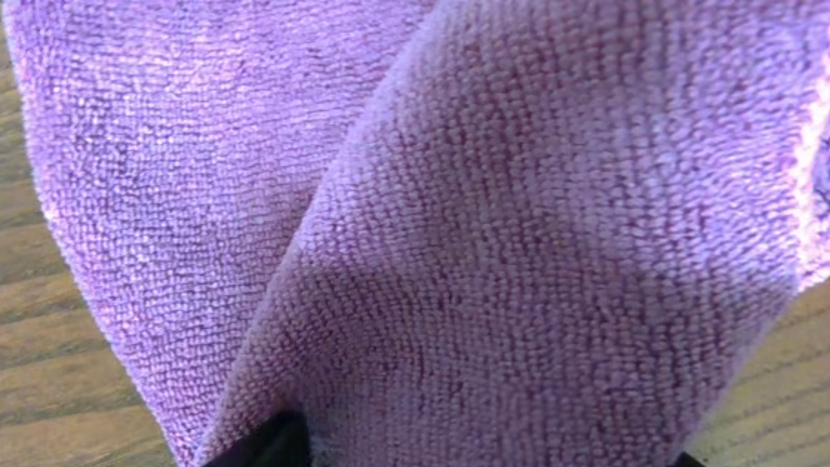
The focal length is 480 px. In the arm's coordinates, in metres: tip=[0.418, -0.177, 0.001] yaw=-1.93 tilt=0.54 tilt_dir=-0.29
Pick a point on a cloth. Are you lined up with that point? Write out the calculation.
Cloth: at (538, 254)
Where the gripper would land: (447, 438)
Error right in the image: about 0.015 m
Error up in the image: about 0.036 m
Image right, in the arm's axes = (cos(yaw), sin(yaw)) = (cos(-1.93), sin(-1.93)) = (-0.352, -0.936)
Image up, in the arm's axes = (-sin(yaw), cos(yaw)) = (0.936, -0.352)
Move = error right * image right + error up * image up = 0.015 * (-0.352, -0.936) + 0.036 * (0.936, -0.352) = (0.028, -0.027) m
New position = tip + move = (0.418, -0.177) + (0.028, -0.027) = (0.446, -0.204) m
Length of the move = sqrt(0.028^2 + (-0.027)^2) = 0.039 m
Lined up (within 0.02 m)? 0.039 >= 0.02, so no
